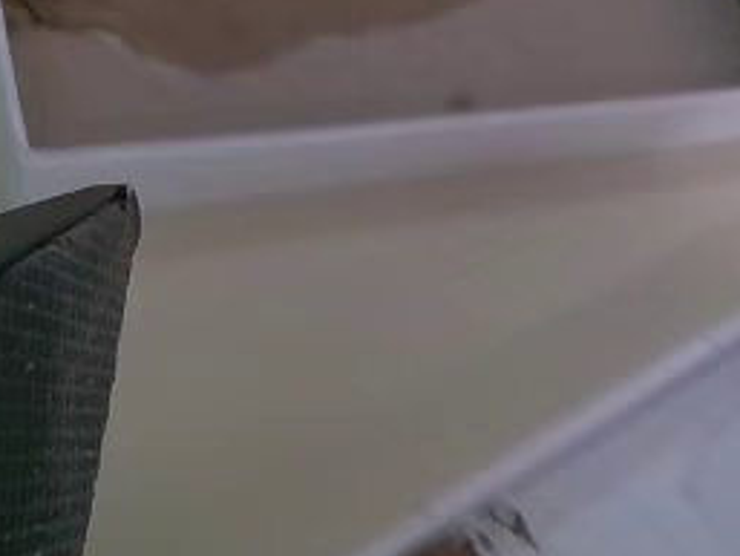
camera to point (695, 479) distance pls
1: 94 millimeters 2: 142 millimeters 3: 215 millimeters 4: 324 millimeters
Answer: 3
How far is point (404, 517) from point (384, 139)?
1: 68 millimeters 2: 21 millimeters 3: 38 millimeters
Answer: 1
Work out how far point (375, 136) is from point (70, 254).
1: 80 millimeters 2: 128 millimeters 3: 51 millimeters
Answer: 2
